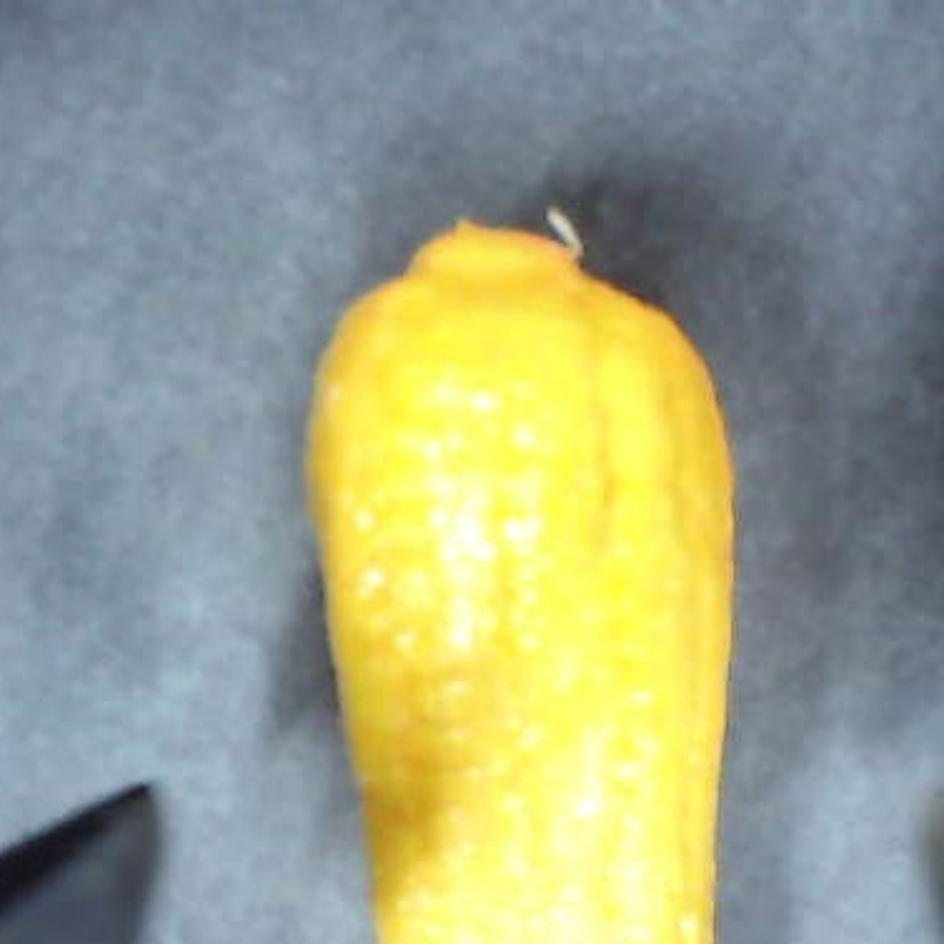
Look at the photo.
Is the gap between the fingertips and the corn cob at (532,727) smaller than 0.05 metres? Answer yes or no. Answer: Yes
